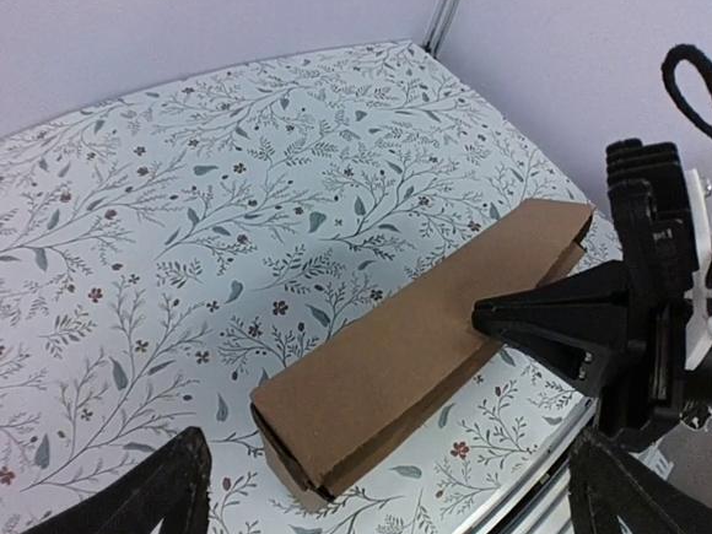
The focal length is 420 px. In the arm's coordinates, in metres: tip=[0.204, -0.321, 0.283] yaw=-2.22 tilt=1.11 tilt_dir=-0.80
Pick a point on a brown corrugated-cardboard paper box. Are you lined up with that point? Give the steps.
Brown corrugated-cardboard paper box: pixel (345, 405)
Going straight down, the gripper lands at: (328, 484)
Offset right in the picture: about 0.005 m
Offset up in the picture: about 0.036 m
Picture right, in the arm's axes = (cos(yaw), sin(yaw)) = (cos(-2.22), sin(-2.22)) = (-0.605, -0.797)
Picture up, in the arm's axes = (-sin(yaw), cos(yaw)) = (0.797, -0.605)
Move = offset right * picture right + offset up * picture up = 0.005 * (-0.605, -0.797) + 0.036 * (0.797, -0.605) = (0.026, -0.026) m
Target = tip + move = (0.204, -0.321) + (0.026, -0.026) = (0.230, -0.347) m
Length of the move = sqrt(0.026^2 + (-0.026)^2) = 0.037 m
Lined up (within 0.02 m)? 0.037 >= 0.02, so no
